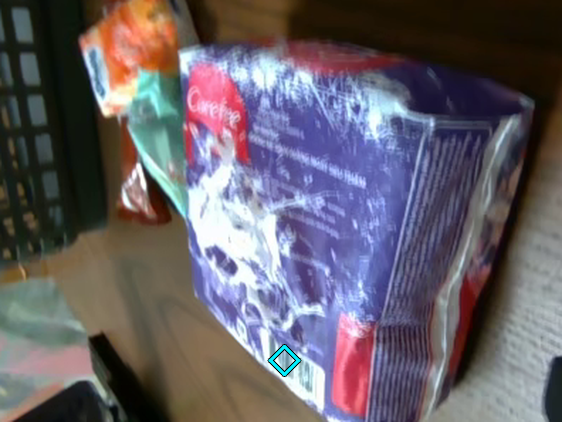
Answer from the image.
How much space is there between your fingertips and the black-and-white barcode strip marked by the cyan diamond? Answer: 70 millimetres
